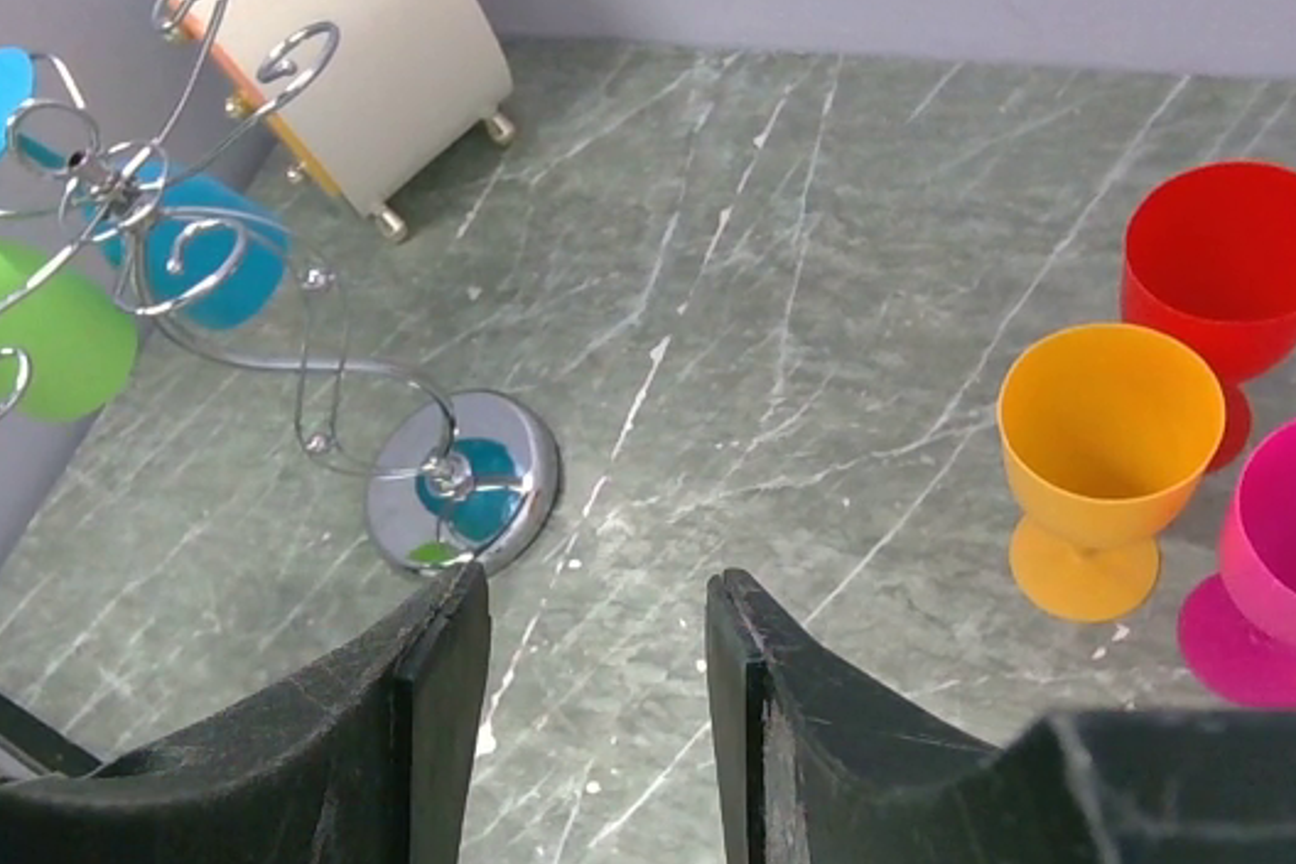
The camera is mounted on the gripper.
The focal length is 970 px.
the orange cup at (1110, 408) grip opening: 7.6 centimeters
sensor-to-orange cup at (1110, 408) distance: 43.6 centimeters
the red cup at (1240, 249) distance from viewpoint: 44.1 centimeters
